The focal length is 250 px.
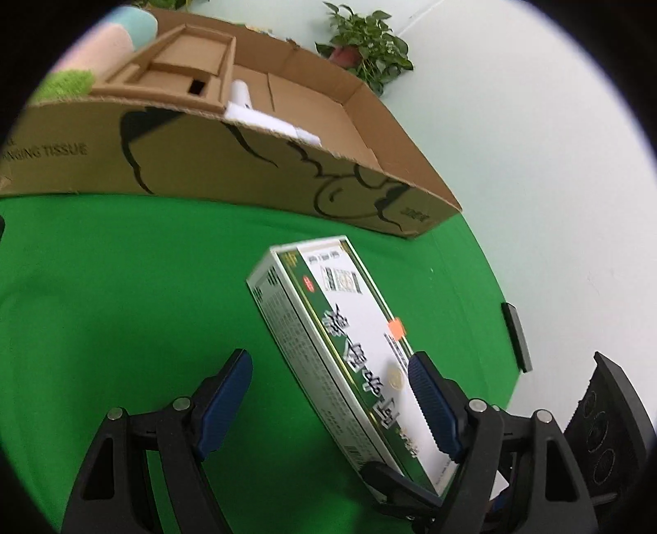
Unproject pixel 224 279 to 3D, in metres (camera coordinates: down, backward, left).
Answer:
(-0.002, -0.138, 0.061)

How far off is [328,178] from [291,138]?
4.5 cm

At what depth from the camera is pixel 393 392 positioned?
11.9cm

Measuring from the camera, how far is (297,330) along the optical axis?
11.8 centimetres

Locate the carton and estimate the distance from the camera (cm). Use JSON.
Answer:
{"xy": [246, 173], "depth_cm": 13.2}

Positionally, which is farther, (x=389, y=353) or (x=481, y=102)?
(x=481, y=102)

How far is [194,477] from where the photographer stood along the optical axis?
0.132ft

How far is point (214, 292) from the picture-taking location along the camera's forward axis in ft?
0.429

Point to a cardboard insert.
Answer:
[184, 69]

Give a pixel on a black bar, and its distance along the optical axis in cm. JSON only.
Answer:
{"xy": [515, 336], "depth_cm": 42.5}

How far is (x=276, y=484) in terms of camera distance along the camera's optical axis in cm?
9.5

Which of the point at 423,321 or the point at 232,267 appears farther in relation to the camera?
the point at 423,321

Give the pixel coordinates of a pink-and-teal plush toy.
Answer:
[102, 44]

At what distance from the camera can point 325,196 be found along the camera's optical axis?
0.582ft

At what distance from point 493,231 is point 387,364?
2.039ft

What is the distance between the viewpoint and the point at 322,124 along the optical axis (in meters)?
0.309

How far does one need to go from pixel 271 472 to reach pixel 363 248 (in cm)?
19.3

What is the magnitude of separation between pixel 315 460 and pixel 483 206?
2.292 feet

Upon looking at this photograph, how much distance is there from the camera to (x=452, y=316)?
0.284 metres

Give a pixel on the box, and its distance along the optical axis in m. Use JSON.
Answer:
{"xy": [352, 353], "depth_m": 0.116}

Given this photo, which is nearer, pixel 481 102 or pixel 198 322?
pixel 198 322

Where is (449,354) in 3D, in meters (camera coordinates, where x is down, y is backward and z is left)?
(0.077, -0.242, -0.130)
